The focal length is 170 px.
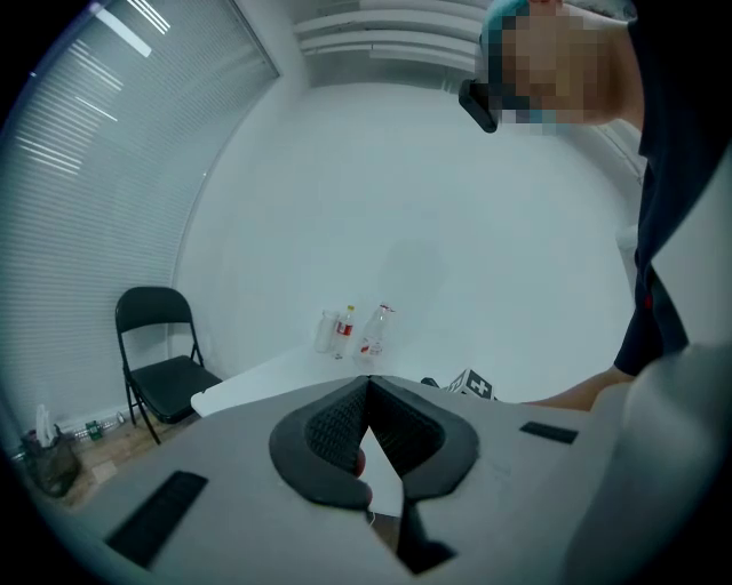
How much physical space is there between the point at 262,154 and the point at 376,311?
52.31 inches

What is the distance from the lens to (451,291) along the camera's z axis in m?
0.71

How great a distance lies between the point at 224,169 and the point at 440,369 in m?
1.62

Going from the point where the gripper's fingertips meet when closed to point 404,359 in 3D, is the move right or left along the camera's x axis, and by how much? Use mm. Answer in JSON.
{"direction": "right", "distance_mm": 155}

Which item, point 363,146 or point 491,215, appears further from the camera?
point 363,146

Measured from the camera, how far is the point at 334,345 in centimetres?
77.6

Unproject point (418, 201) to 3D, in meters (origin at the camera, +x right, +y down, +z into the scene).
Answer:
(0.242, -0.433, 0.752)

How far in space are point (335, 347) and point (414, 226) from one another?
67.0cm

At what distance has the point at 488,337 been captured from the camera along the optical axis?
2.206 ft

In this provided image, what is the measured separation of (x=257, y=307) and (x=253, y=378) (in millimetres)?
539

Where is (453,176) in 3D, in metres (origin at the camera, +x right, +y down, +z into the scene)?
(0.440, -0.593, 0.732)

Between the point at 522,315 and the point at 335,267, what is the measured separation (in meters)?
0.92

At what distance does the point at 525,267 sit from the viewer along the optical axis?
2.164 feet

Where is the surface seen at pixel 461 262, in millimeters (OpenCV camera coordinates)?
(420, -133, 709)

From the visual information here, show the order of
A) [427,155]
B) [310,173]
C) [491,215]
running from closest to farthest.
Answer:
1. [491,215]
2. [427,155]
3. [310,173]

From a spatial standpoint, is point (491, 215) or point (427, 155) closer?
point (491, 215)

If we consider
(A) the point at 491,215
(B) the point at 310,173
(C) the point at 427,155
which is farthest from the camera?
(B) the point at 310,173

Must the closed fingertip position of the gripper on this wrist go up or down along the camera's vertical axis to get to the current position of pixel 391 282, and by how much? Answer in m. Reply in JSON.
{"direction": "up", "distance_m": 0.094}

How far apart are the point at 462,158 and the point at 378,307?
36.62 inches

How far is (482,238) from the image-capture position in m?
0.70

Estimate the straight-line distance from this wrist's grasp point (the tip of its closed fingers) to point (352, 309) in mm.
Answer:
648

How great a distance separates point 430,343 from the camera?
27.98 inches

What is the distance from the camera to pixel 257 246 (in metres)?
0.86

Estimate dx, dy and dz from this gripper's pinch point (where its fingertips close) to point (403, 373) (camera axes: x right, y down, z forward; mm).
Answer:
(152, 310, 612)

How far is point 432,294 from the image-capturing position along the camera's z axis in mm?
720

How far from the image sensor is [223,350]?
2.884 feet
